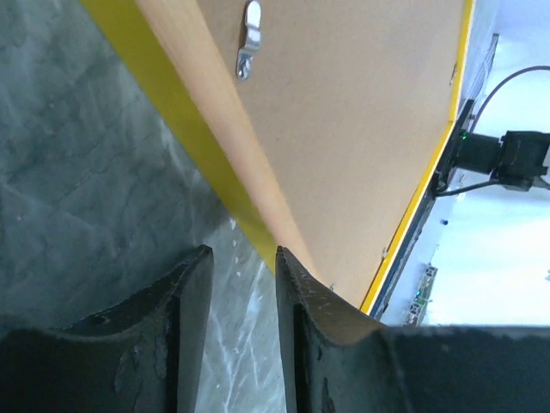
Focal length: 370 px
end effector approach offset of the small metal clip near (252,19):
0.043 m.
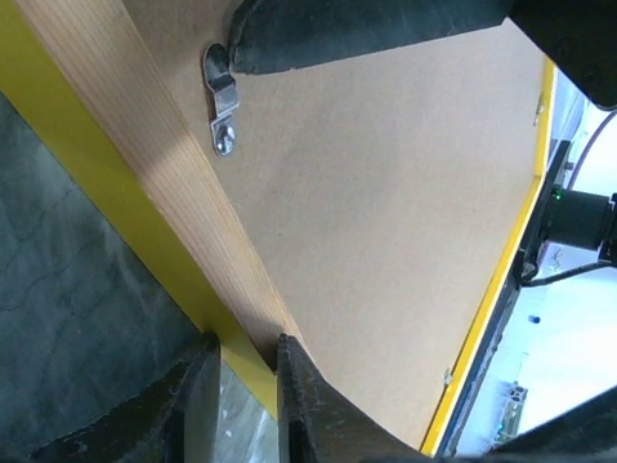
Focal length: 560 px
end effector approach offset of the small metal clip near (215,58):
0.030 m.
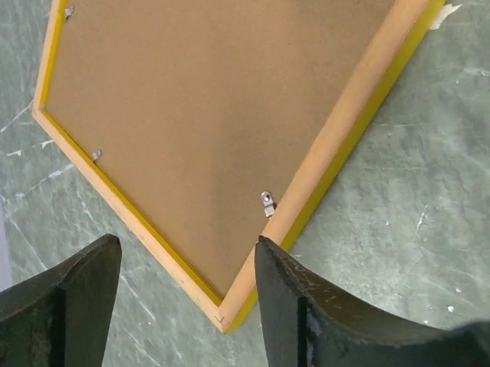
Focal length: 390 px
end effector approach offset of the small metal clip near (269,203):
0.080 m.
